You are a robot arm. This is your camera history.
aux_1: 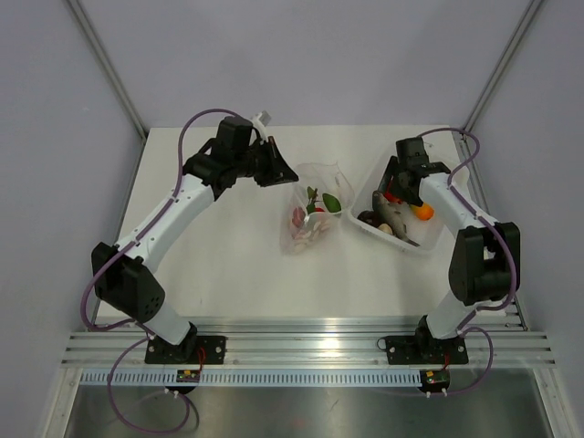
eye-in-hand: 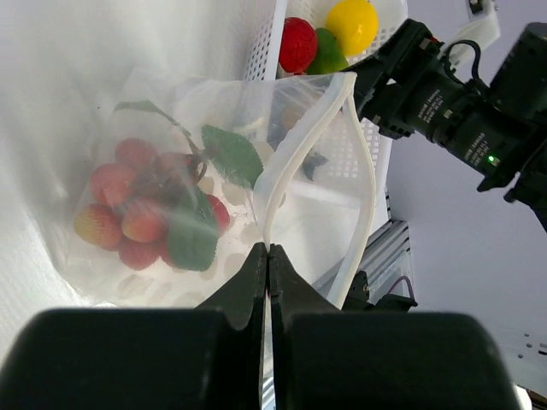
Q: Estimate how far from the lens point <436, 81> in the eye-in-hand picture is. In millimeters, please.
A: 301 mm
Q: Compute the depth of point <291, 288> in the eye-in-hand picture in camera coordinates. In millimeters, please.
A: 92 mm
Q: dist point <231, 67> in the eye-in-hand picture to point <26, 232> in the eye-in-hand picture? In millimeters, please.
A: 293 mm
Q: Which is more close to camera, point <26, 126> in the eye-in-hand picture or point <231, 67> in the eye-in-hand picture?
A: point <26, 126> in the eye-in-hand picture
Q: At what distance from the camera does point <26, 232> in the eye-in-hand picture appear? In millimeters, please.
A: 294 mm
